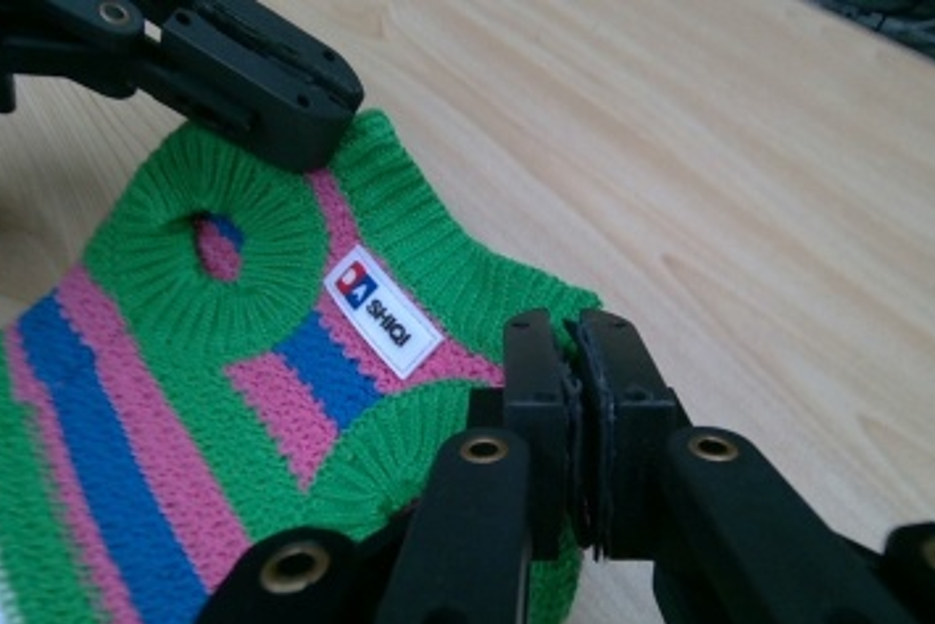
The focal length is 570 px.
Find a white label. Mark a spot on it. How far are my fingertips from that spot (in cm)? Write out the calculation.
Where the fingertips would meet: at (563, 348), depth: about 11.2 cm
White label: at (401, 335), depth: about 14.3 cm
Ahead = object depth - fingertip depth = 14.3 - 11.2 = 3.1 cm
Right of the fingertips: about -3.8 cm
Down from the fingertips: about -0.1 cm
Distance = sqrt(ahead^2 + right^2 + down^2) = sqrt(3.1^2 + (-3.8)^2 + (-0.1)^2) = 4.9 cm
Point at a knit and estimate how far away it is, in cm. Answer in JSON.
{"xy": [196, 417], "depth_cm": 13.7}
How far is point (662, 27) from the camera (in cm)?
27.5
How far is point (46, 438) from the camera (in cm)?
13.2
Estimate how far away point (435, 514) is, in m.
0.059
